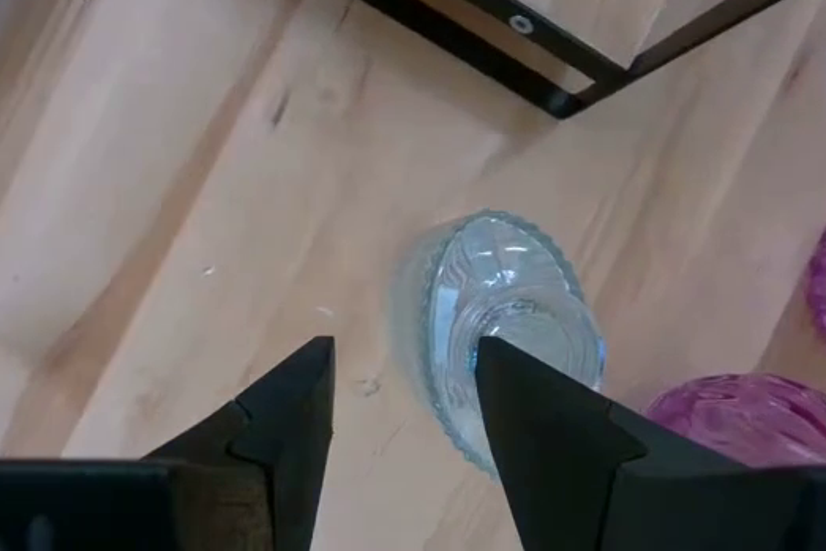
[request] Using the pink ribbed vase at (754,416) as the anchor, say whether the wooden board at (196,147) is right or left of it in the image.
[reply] left
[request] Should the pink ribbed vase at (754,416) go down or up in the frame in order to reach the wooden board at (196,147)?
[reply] up
